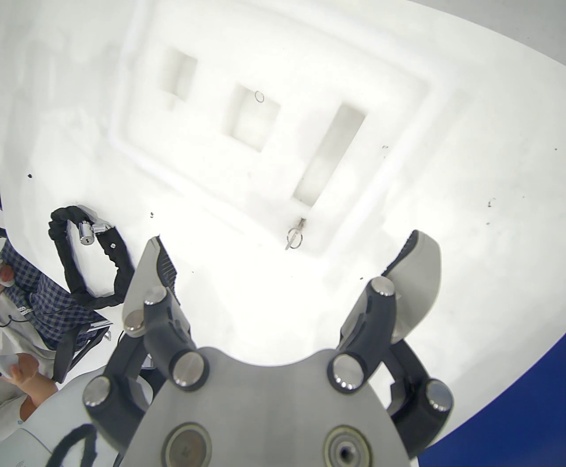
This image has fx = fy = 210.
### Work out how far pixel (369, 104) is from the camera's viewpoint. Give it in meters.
0.174m

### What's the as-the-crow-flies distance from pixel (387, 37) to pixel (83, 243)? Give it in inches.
18.1in

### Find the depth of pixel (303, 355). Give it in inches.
12.3in

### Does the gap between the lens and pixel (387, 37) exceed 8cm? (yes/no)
Yes

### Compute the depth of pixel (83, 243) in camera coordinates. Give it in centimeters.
31.5cm

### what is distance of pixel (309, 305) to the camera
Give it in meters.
0.283m

